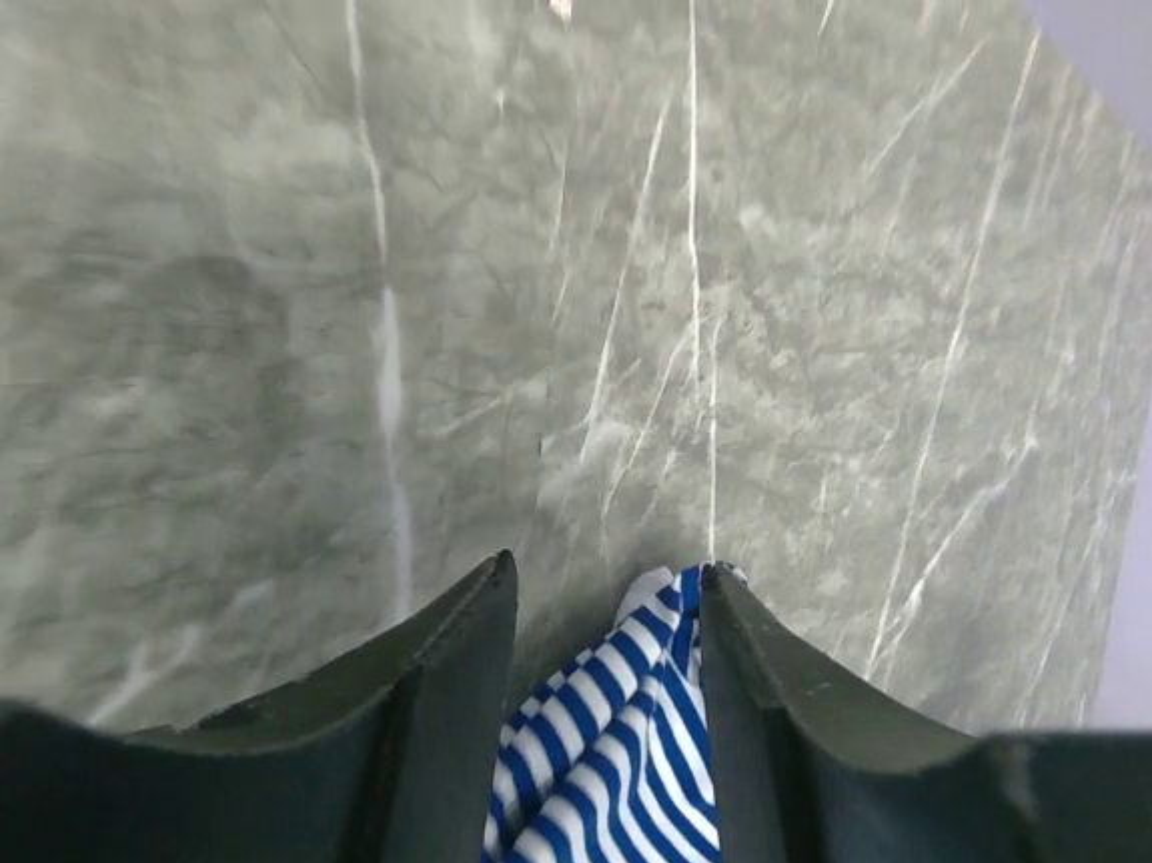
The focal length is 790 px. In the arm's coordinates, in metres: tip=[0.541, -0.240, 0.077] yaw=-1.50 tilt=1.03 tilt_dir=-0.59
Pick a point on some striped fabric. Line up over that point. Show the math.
Striped fabric: at (604, 855)
Spot straight below the gripper: (449, 535)
Error right in the image ≈ 0.028 m
Error up in the image ≈ -0.084 m
Image right, in the arm's axes = (cos(yaw), sin(yaw)) = (cos(-1.50), sin(-1.50)) = (0.071, -0.997)
Image up, in the arm's axes = (-sin(yaw), cos(yaw)) = (0.997, 0.071)
Move = error right · image right + error up · image up = 0.028 · (0.071, -0.997) + (-0.084) · (0.997, 0.071) = (-0.082, -0.034) m
Target = tip + move = (0.541, -0.240) + (-0.082, -0.034) = (0.459, -0.274) m
Distance to move = √((-0.082)² + (-0.034)²) = 0.089 m
Lined up before the move (within 0.02 m)? 0.089 ≥ 0.02, so no
